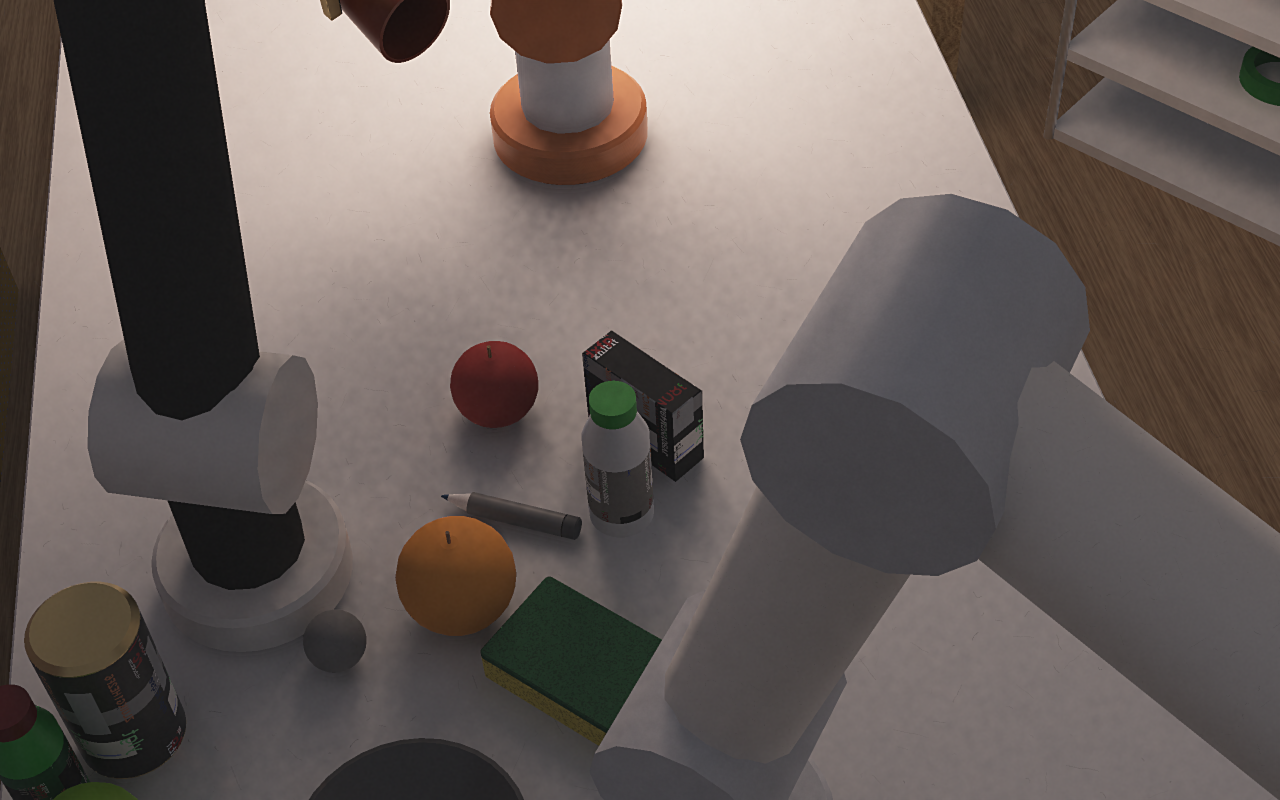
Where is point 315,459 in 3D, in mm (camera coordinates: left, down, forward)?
(230, 42, 1244)

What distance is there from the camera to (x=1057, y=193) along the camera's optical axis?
2286 millimetres

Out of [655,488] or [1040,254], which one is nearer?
[1040,254]

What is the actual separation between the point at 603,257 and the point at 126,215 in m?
0.496

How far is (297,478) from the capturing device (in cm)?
107.8

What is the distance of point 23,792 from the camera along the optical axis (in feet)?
3.347

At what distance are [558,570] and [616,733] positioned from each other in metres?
0.280

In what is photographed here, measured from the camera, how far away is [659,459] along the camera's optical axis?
3.980 ft

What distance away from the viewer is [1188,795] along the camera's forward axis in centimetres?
104.1

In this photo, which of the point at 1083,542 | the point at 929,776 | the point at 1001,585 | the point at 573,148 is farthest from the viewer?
the point at 573,148

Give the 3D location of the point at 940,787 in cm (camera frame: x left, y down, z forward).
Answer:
(-18.0, 23.2, 105.1)

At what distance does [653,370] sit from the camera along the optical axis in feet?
3.902

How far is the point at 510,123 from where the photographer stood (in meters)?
1.428

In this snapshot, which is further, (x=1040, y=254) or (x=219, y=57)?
(x=219, y=57)

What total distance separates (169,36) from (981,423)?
0.488 meters

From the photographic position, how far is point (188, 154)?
926mm

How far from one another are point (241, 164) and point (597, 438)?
0.507 metres
